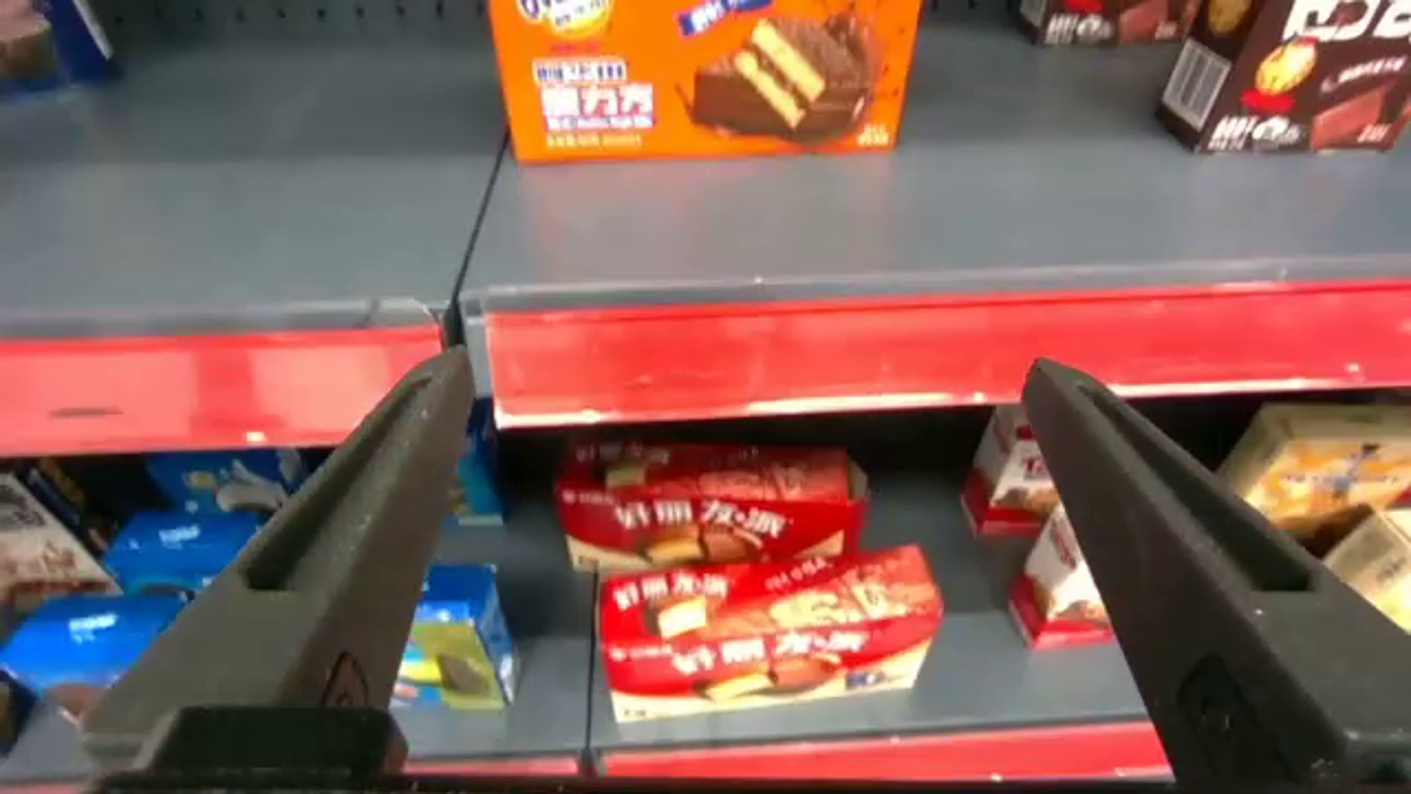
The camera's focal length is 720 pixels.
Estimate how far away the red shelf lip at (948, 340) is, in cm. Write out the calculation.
Real size ≈ 3.5 cm
Edges: (947, 296), (951, 404)
Size in pixels = sqrt((951 - 947)^2 + (404 - 296)^2) = 108 px
Distance = focal length * real size / size in pixels = 720 * 3.5 / 108 = 23.3 cm
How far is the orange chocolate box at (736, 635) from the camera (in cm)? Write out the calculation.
Real size ≈ 21.1 cm
Edges: (603, 650), (940, 613)
Size in pixels = sqrt((940 - 603)^2 + (650 - 613)^2) = 339 px
Distance = focal length * real size / size in pixels = 720 * 21.1 / 339 = 44.8 cm
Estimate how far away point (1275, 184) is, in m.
0.27
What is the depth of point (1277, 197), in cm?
26.3
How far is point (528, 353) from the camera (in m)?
0.22
